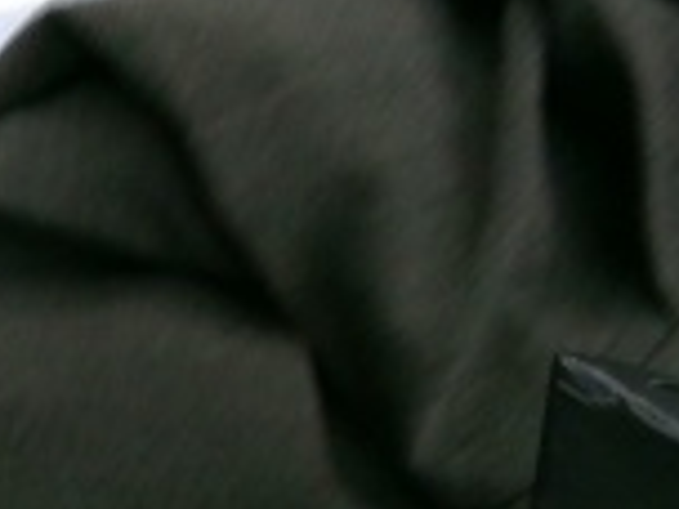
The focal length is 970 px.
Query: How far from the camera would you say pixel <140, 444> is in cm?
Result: 13.2
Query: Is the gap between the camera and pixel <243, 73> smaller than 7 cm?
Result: nope
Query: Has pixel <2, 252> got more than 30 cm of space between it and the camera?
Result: nope
